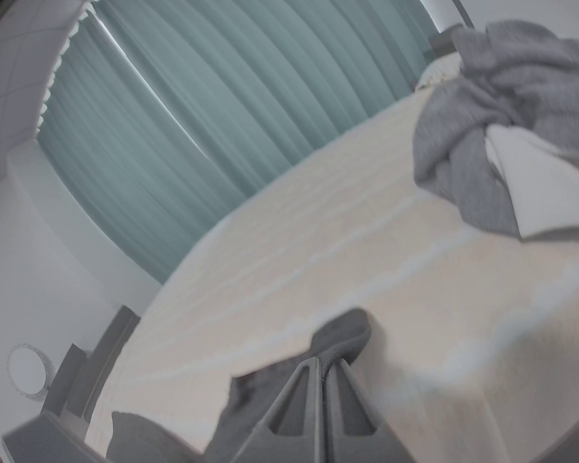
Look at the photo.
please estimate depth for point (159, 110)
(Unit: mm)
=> 1185 mm
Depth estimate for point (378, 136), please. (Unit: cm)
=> 47.6 cm
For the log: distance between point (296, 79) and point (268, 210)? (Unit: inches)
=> 37.2 in
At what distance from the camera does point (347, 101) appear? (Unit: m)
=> 1.064 m
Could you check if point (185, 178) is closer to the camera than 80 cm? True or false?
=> false
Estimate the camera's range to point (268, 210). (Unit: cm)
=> 59.6 cm
